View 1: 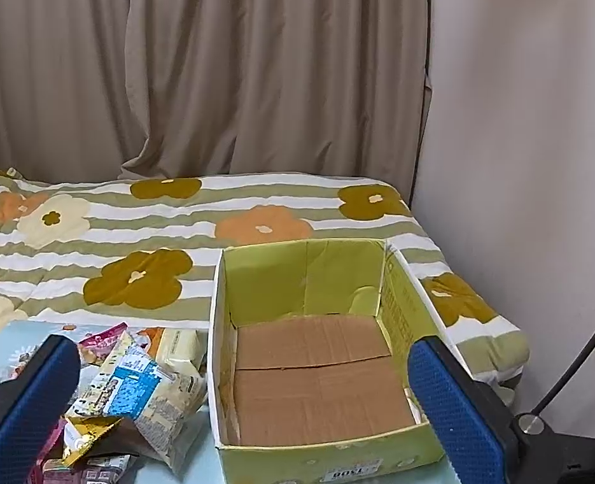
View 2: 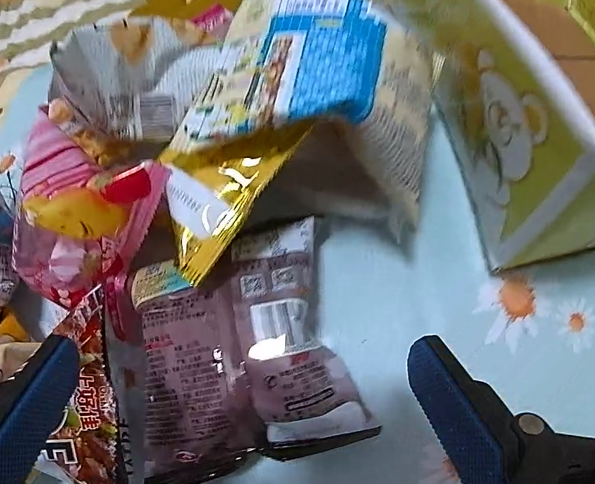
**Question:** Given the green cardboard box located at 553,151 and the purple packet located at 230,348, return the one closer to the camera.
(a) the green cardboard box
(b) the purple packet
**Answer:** a

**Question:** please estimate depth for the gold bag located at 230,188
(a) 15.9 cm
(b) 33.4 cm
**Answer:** a

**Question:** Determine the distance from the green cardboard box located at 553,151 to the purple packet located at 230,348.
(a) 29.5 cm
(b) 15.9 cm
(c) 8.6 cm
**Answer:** b

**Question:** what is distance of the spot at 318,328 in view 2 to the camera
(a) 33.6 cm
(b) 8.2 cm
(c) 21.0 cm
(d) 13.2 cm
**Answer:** c

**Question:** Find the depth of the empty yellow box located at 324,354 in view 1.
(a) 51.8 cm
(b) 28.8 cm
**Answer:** a

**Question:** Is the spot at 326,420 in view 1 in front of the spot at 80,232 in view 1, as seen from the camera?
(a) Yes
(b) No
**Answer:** a

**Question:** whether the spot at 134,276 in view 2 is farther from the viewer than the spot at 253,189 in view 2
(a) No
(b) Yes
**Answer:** b

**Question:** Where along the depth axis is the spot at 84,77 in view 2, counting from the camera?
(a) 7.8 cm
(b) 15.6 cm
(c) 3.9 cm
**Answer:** b

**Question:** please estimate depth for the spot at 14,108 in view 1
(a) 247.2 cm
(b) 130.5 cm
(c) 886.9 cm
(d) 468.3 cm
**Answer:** b

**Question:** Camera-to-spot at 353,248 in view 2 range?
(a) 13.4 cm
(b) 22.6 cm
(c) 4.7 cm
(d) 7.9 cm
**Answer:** b

